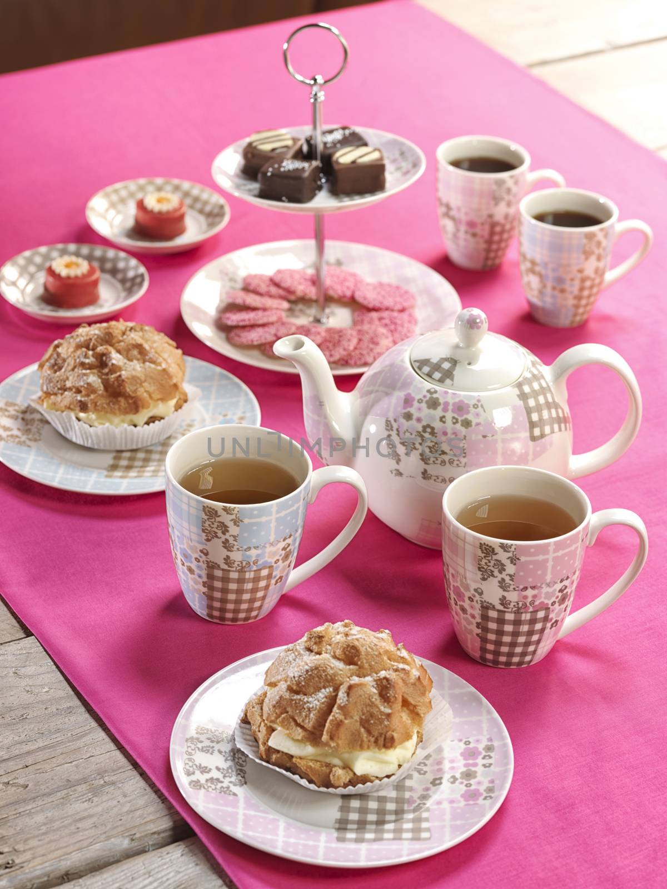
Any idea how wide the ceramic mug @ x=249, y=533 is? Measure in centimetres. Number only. 12
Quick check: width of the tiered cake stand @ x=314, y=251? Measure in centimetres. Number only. 23
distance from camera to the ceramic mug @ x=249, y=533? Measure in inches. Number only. 37
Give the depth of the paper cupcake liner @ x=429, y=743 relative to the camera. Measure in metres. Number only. 0.88
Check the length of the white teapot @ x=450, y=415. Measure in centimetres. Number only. 22
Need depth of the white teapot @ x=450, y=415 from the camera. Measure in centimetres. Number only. 100
